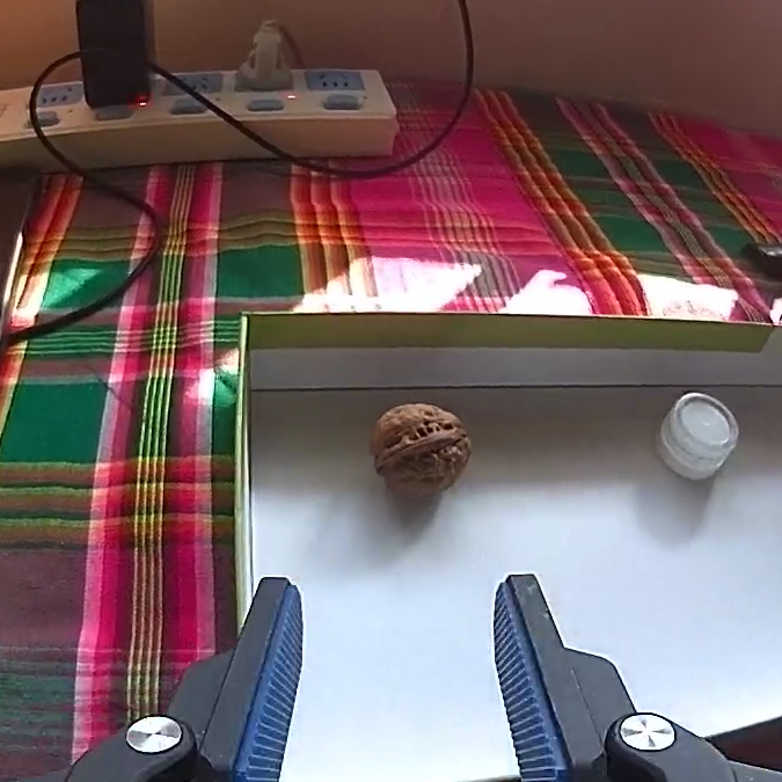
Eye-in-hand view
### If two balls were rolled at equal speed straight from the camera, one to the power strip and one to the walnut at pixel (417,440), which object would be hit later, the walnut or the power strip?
the power strip

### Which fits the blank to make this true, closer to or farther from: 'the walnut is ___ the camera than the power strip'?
closer to

